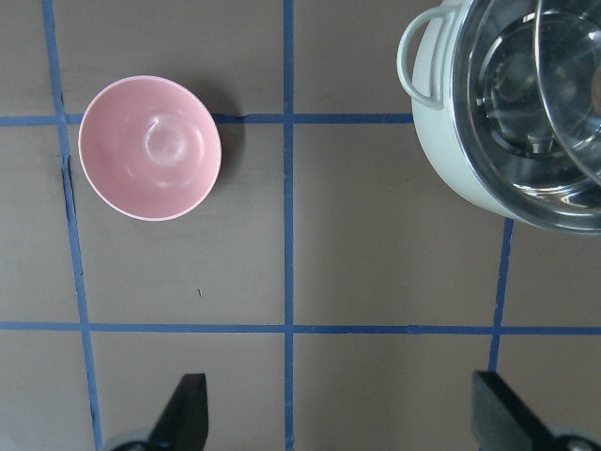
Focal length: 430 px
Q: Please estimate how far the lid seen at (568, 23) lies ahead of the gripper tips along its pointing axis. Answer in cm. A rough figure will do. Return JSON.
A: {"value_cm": 25}
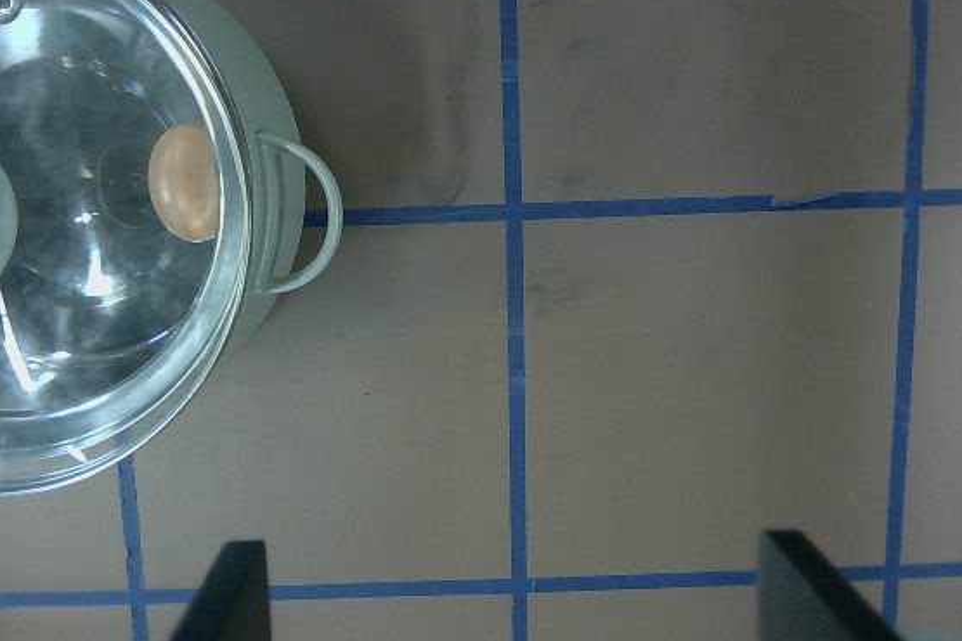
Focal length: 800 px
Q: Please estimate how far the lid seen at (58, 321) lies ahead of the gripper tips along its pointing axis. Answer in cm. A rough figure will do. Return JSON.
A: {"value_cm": 26}
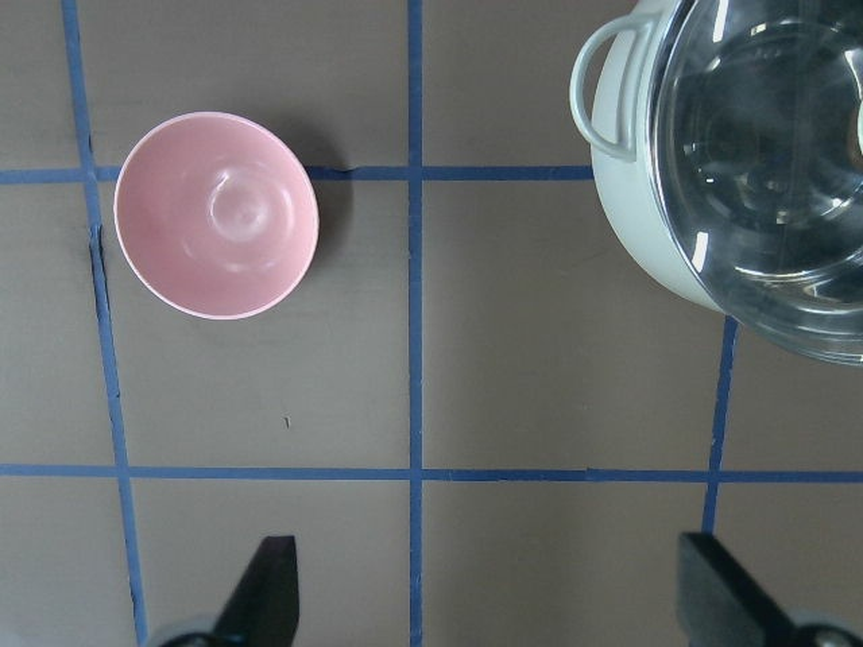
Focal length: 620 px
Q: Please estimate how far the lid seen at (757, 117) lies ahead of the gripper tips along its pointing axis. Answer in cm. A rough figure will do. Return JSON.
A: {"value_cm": 26}
